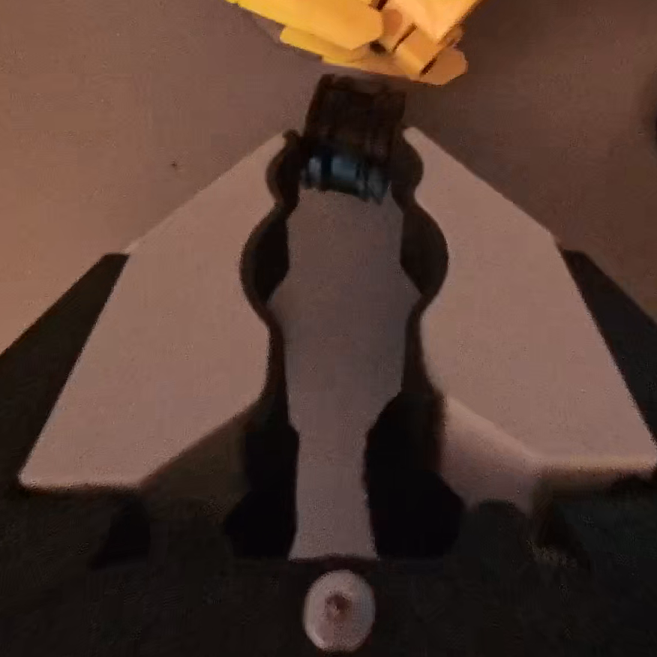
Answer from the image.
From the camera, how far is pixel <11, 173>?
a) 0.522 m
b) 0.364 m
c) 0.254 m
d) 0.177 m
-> d
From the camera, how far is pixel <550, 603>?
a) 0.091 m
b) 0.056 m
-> b
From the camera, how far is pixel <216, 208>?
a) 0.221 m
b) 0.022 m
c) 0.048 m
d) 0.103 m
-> d
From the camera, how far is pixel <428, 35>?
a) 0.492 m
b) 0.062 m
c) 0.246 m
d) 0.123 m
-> d
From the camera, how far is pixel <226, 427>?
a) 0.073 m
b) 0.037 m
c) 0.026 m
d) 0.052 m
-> a
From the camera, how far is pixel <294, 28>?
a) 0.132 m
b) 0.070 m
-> a
